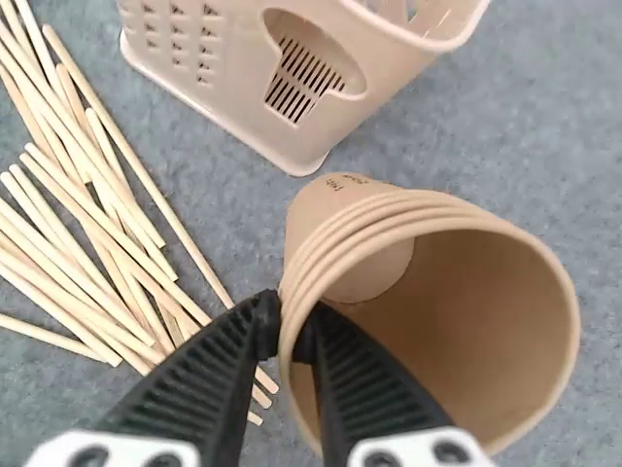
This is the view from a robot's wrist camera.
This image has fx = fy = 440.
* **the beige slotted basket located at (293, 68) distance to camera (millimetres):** 261
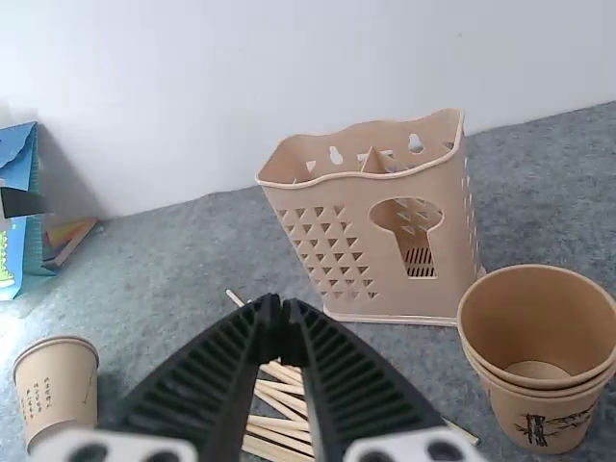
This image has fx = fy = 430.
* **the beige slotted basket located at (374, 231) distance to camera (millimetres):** 312
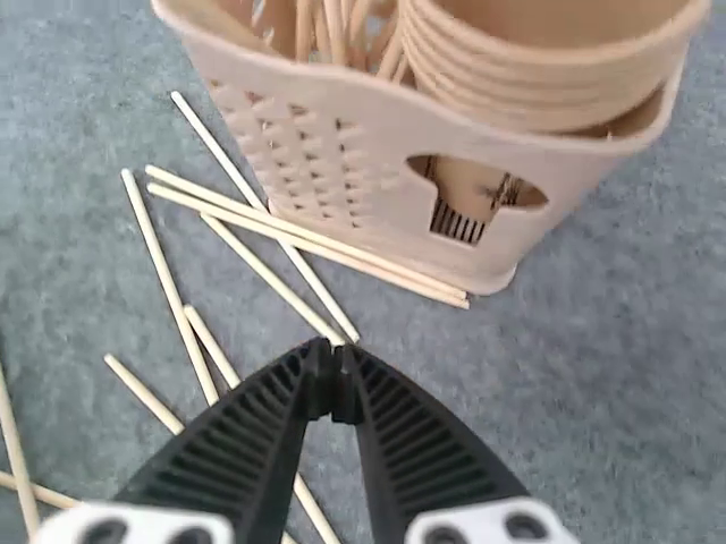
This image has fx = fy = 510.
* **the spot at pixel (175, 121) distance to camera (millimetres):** 315
